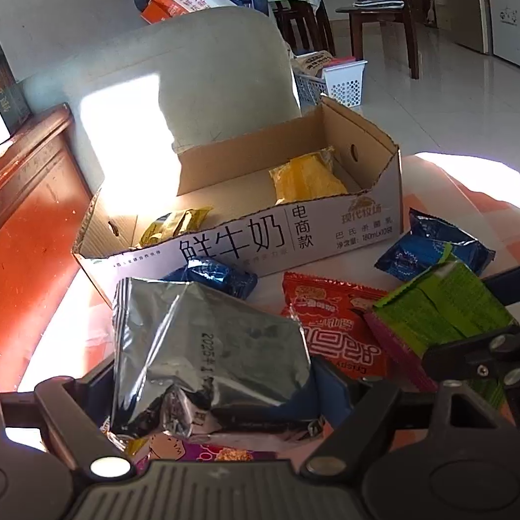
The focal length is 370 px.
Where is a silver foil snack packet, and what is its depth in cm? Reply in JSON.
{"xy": [202, 363], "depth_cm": 12.0}
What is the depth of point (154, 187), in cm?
46.3
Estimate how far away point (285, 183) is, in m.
0.364
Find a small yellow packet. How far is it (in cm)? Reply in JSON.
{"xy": [306, 176], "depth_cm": 33.8}
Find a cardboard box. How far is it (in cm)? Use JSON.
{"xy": [226, 176], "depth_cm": 46.1}
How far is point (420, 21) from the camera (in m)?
3.216
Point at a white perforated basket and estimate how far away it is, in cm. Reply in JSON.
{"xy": [341, 81], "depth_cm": 131.5}
